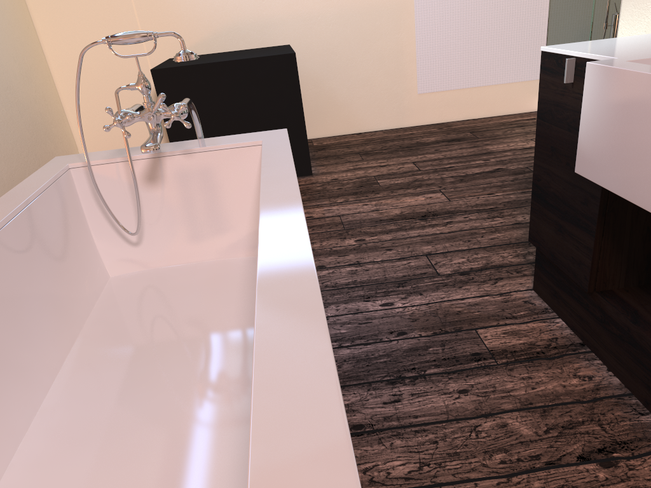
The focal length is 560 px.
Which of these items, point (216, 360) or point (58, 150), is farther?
point (58, 150)

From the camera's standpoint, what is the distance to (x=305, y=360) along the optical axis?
0.69 m

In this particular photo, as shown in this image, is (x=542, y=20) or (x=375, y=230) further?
(x=542, y=20)

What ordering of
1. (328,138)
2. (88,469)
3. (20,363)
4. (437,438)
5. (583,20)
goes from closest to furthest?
(88,469), (20,363), (437,438), (583,20), (328,138)

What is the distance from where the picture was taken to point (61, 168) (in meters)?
1.75

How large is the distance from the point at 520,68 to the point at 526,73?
0.23 feet

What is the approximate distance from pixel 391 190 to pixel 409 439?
204cm

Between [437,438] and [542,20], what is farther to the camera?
[542,20]

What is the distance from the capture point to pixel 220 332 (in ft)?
4.87

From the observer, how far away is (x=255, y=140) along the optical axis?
1.84 meters

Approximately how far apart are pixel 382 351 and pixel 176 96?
2356 mm

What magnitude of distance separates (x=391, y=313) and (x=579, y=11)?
326 cm

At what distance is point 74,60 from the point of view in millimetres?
4317

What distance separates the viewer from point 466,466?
138cm

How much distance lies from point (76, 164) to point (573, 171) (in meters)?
1.52

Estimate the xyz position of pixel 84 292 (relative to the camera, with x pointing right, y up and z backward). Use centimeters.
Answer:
(-72, -8, -168)

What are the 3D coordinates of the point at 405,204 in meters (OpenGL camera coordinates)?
(0.44, 0.34, -3.08)

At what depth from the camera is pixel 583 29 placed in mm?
4032

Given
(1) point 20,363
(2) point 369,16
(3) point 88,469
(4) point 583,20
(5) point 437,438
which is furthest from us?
(2) point 369,16

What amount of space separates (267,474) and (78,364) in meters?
1.05

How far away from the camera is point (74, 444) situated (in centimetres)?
115

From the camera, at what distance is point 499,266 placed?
7.53ft

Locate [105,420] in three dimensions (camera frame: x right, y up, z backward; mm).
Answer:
(-472, -331, -1211)
